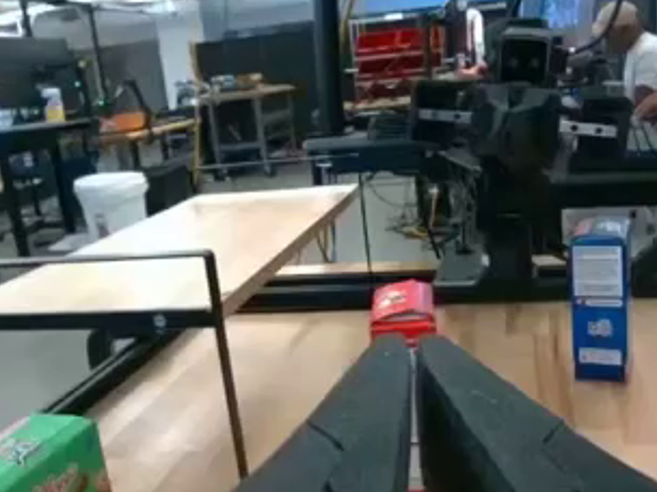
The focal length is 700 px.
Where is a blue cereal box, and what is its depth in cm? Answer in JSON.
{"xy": [597, 249], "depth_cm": 54.8}
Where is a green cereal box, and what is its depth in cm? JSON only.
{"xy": [35, 469], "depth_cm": 29.8}
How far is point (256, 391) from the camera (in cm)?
62.9
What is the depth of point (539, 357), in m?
0.63
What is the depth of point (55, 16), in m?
5.15
